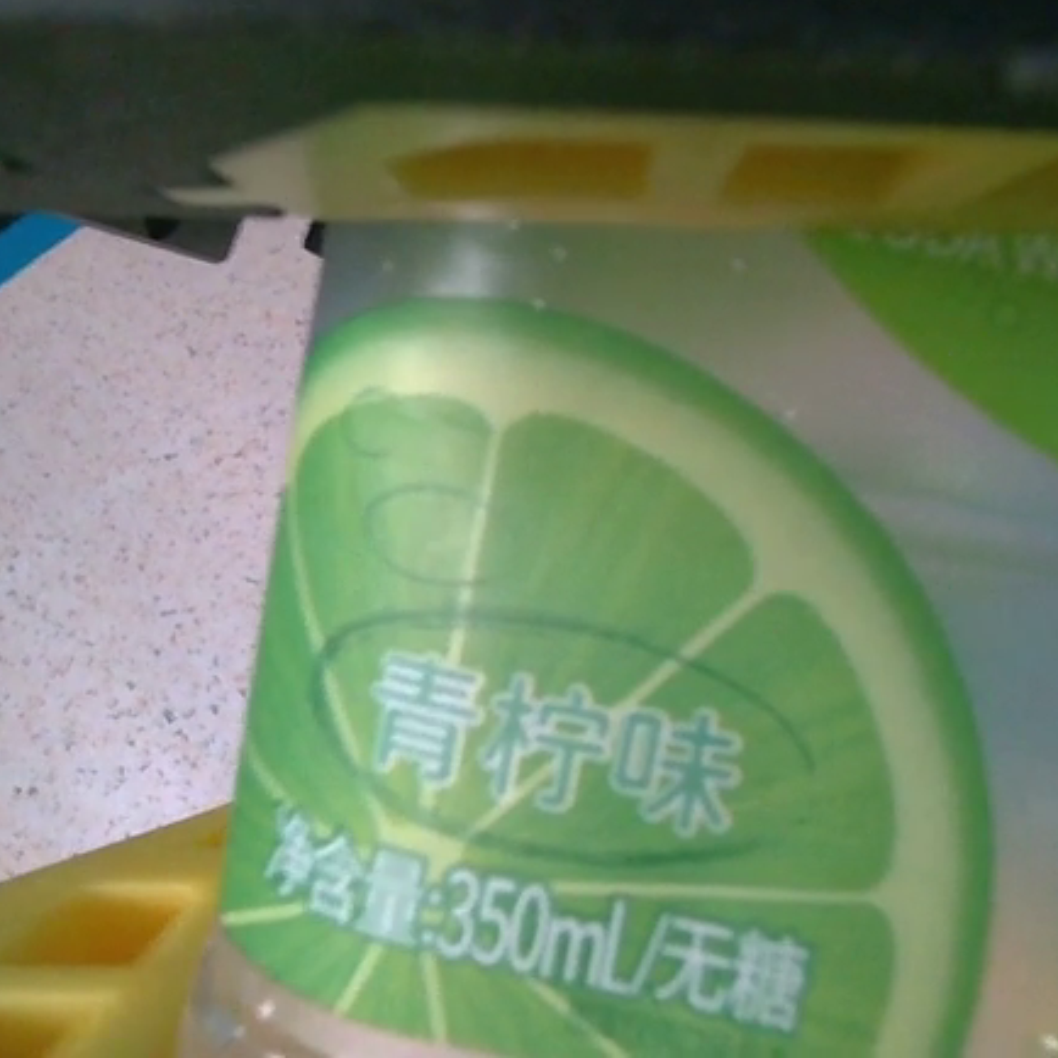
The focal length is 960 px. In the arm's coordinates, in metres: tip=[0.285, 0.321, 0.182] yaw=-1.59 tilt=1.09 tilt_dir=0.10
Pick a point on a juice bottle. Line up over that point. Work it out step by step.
Juice bottle: pixel (759, 605)
Spot straight below the gripper: (653, 837)
Gap right in the picture ≈ 0.018 m
Gap up in the picture ≈ -0.003 m
Picture right, in the arm's axes = (cos(yaw), sin(yaw)) = (cos(-1.59), sin(-1.59)) = (-0.019, -1.000)
Picture up, in the arm's axes = (-sin(yaw), cos(yaw)) = (1.000, -0.019)
Move = gap right × picture right + gap up × picture up = 0.018 × (-0.019, -1.000) + (-0.003) × (1.000, -0.019) = (-0.003, -0.018) m
Goal = tip + move = (0.285, 0.321) + (-0.003, -0.018) = (0.282, 0.303) m
Length of the move = √((-0.003)² + (-0.018)²) = 0.018 m
Lined up before the move (within 0.02 m)? 0.018 < 0.02, so yes
